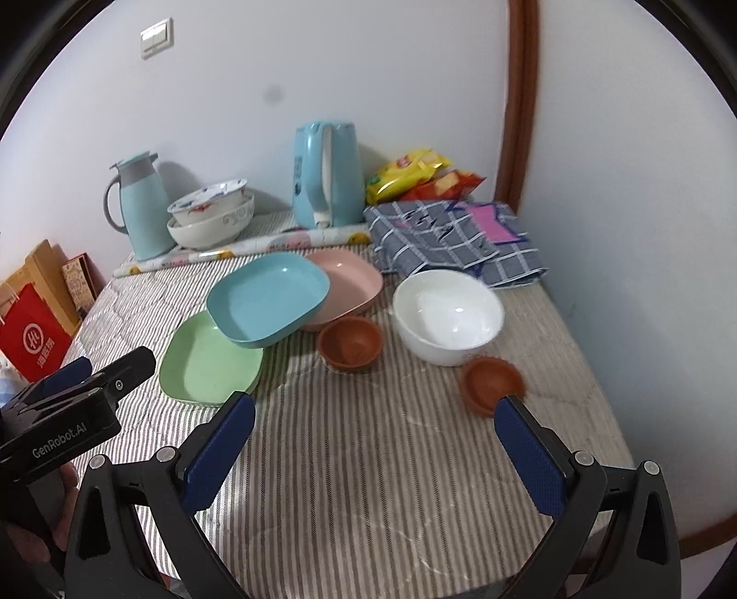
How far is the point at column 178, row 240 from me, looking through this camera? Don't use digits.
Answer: Forty-three centimetres.
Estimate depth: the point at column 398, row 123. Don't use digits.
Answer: Fifty-one centimetres.
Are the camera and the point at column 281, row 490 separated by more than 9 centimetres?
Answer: Yes.
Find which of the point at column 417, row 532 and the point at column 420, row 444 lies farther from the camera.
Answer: The point at column 420, row 444.
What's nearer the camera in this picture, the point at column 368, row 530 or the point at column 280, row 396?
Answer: The point at column 368, row 530.
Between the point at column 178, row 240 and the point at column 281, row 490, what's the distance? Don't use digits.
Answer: Forty-seven centimetres.
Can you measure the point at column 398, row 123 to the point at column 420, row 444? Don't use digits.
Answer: Sixty centimetres.
